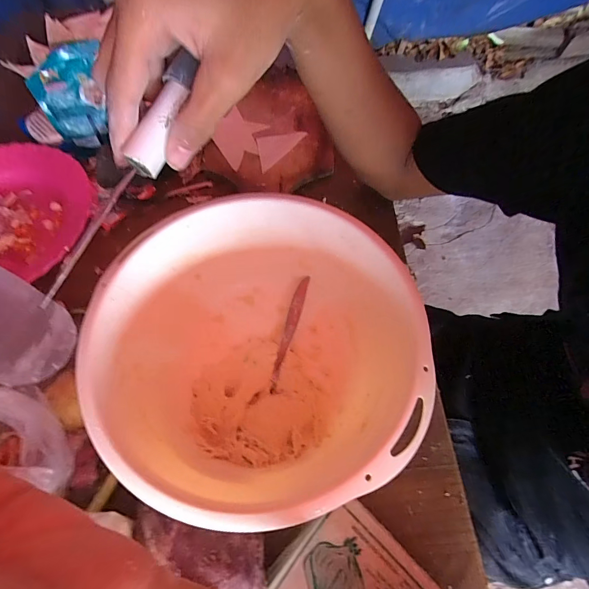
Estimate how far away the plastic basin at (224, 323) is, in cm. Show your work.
Opposite edges: (74, 366), (434, 366)
Actual span parallel to the image plane ≈ 30.4 cm
Span in the image = 434 − 74 = 360 px
Focal length ≈ 350 px
Distance from the camera = focal length × actual span / span in the image = 350 × 30.4 / 360 = 29.6 cm
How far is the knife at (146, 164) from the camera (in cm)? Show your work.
Opposite edges: (182, 48), (44, 308)
Actual span parallel to the image plane ≈ 16.9 cm
Span in the image = √((182 − 44)² + (308 − 48)²) = 294 px
Distance from the camera = focal length × actual span / span in the image = 350 × 16.9 / 294 = 20.1 cm
